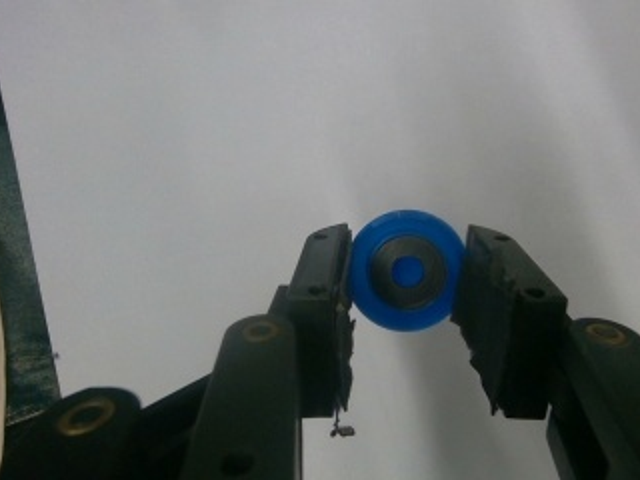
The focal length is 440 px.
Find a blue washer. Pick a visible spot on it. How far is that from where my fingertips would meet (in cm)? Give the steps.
Where the fingertips would meet: pixel (397, 264), depth ≈ 11.2 cm
Blue washer: pixel (397, 225), depth ≈ 10.1 cm
Forward = object depth − fingertip depth = 10.1 − 11.2 = -1.1 cm
Right of the fingertips ≈ -0.1 cm
Down from the fingertips ≈ -1.0 cm
Total distance = √(forward² + right² + down²) = √((-1.1)² + (-0.1)² + (-1.0)²) = 1.5 cm
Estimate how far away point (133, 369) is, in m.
0.176
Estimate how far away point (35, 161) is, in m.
0.189
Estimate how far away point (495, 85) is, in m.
0.191
